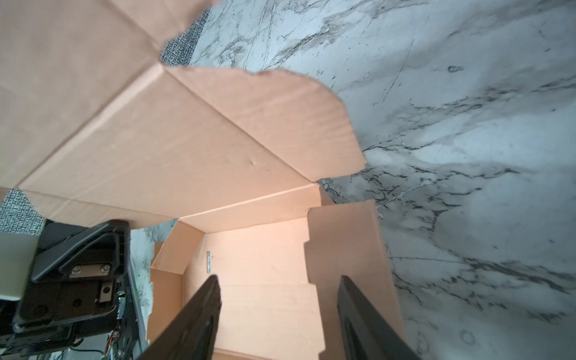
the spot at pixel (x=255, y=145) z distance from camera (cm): 8.2
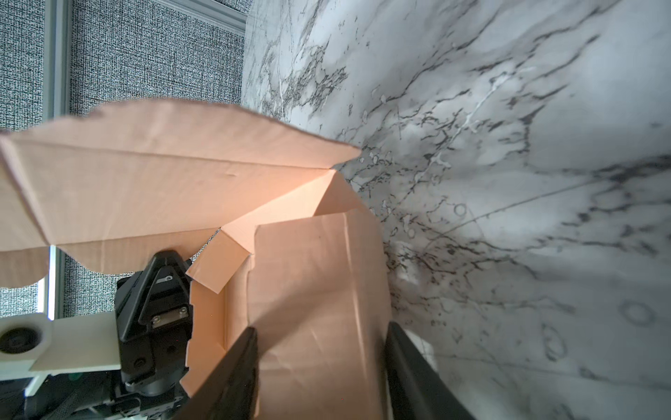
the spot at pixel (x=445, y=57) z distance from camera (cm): 11.6
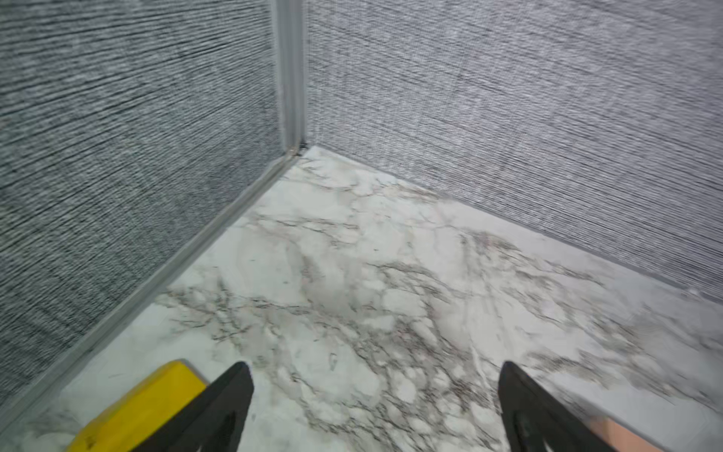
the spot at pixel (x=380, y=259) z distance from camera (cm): 35.5
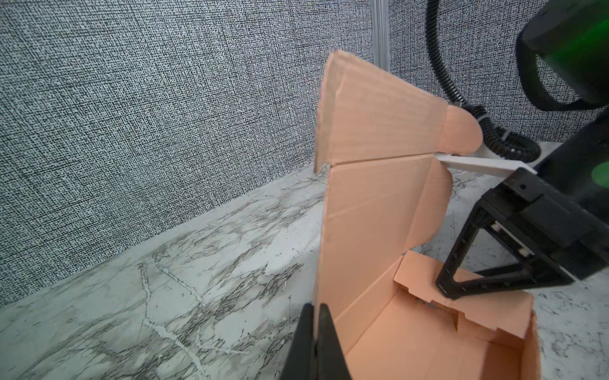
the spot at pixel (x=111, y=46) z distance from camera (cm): 38.5
